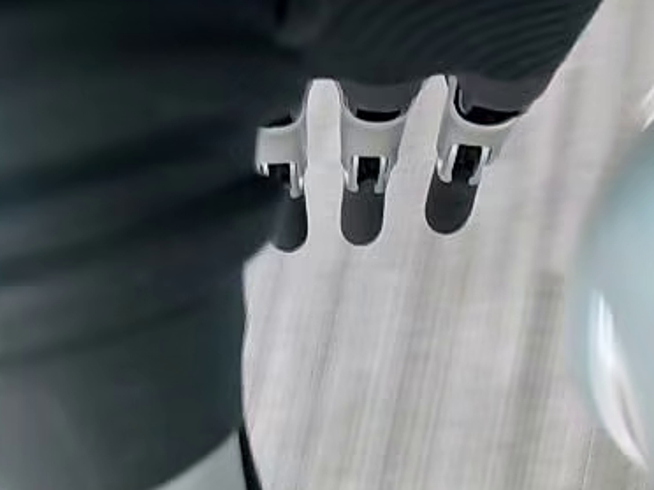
Is point column 312, row 343 nearer to the point the photo was taken from than point column 574, row 417? (yes/no)
No
Okay, how far behind point column 125, row 357 does point column 501, row 394 sit? Write numbers in words.
Fifty-three centimetres
Point column 637, row 222 is how far from the camera? Write numbers in words.
Fourteen centimetres
Find the distance between point column 542, row 0 and the camera. Write numbers in words.
Seven centimetres
